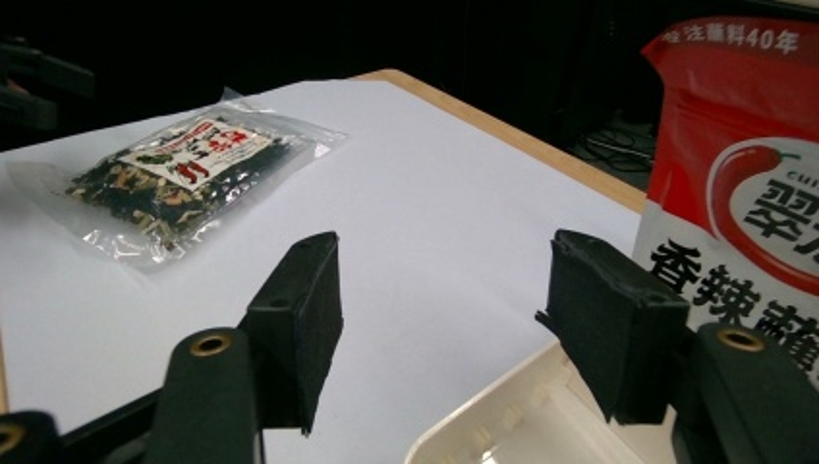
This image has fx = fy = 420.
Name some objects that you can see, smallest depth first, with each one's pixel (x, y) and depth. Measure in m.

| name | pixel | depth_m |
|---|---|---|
| red and white bag | [731, 219] | 0.195 |
| white plastic basket | [541, 410] | 0.260 |
| clear plastic food packet | [155, 200] | 0.379 |

